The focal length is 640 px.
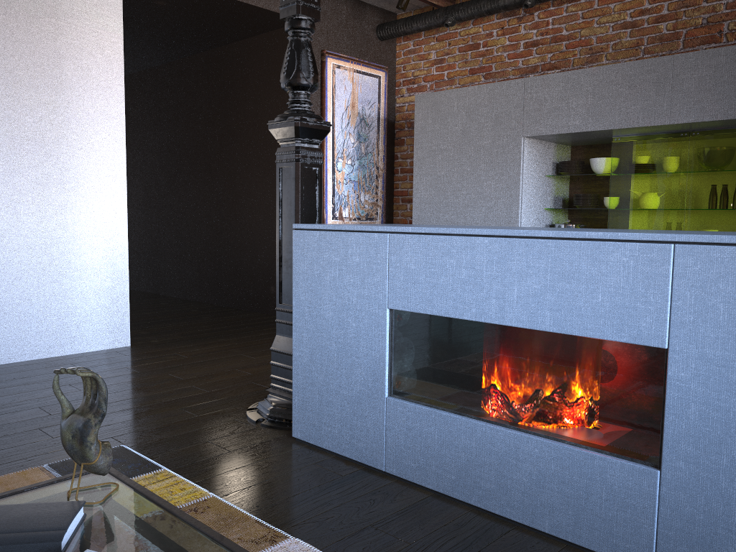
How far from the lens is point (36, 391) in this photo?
3115mm

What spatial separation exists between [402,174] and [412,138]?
34 centimetres

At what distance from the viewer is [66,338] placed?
391 centimetres

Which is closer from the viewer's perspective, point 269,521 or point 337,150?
point 269,521

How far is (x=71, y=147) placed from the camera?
3.85m

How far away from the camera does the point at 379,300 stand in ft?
6.96

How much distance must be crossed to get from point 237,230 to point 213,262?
518 millimetres

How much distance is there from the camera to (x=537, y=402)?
1.76 m

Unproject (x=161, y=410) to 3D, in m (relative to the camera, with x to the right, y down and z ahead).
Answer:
(-0.92, 0.58, 2.84)

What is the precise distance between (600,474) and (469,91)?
3.43 m

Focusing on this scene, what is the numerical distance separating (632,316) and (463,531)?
76 cm

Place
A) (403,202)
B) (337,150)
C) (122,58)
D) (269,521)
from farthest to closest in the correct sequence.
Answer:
1. (403,202)
2. (337,150)
3. (122,58)
4. (269,521)

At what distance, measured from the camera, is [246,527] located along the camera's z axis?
1.76 m

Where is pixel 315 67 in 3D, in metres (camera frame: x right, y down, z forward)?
(-0.22, -0.89, 2.66)

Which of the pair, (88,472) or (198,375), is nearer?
(88,472)

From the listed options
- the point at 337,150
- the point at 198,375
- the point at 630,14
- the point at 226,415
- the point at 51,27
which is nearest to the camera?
the point at 226,415

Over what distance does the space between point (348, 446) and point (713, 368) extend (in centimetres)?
125

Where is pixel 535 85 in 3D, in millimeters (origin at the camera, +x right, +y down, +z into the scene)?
(1100, -1273, 4178)

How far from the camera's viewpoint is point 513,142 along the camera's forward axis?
4315 mm

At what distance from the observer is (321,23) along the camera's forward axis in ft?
17.1

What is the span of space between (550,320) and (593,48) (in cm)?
360

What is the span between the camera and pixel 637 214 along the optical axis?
4.11 meters
